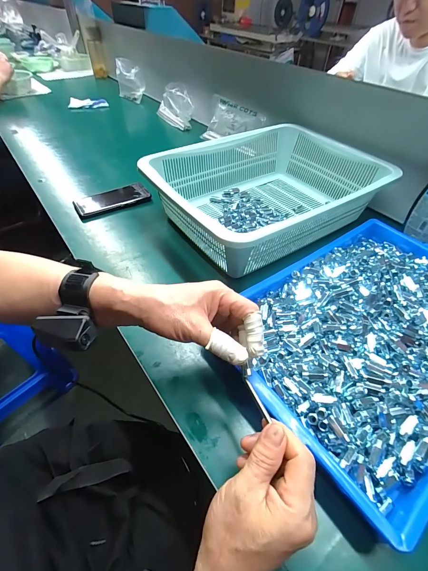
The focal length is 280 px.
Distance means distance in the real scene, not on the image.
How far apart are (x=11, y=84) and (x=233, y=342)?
4.940 ft

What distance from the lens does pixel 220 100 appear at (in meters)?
0.849

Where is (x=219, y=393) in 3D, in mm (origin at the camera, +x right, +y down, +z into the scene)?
(7, 139, 364)

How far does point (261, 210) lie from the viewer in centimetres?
62.5

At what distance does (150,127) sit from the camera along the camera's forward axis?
117.8 centimetres

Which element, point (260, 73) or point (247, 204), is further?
point (260, 73)

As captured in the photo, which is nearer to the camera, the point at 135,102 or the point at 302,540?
the point at 302,540

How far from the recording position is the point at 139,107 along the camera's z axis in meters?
1.178

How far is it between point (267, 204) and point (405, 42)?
850mm

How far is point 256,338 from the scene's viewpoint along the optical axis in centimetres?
28.5

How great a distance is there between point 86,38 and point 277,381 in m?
1.816

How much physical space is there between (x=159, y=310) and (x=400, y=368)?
11.09 inches

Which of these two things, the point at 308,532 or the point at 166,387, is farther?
the point at 166,387

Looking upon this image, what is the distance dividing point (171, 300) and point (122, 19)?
1544 millimetres

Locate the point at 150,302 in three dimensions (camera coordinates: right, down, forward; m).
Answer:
(-0.063, 0.017, 0.281)

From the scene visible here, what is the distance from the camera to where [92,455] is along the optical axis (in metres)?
0.398

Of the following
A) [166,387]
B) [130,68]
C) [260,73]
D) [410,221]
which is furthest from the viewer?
[130,68]

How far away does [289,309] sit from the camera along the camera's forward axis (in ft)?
1.345

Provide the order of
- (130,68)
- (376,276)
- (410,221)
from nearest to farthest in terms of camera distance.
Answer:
(376,276), (410,221), (130,68)

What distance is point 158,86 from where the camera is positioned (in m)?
1.269

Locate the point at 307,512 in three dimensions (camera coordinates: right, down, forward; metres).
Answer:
(0.071, 0.170, 0.211)

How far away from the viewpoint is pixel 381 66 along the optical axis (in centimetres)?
99.5

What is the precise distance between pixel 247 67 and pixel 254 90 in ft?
0.365
